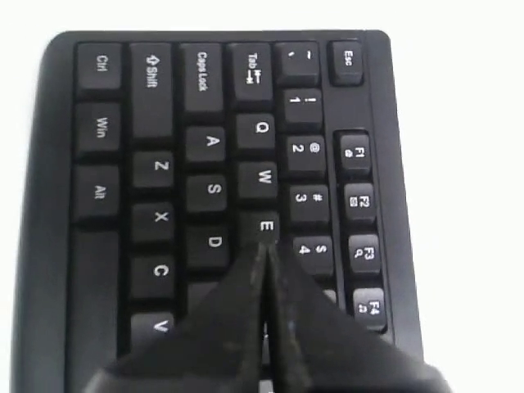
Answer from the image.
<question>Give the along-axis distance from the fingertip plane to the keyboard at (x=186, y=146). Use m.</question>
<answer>0.043 metres.</answer>
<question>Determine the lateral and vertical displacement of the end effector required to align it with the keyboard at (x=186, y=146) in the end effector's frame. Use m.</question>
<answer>Left: 0.029 metres and up: 0.033 metres.</answer>
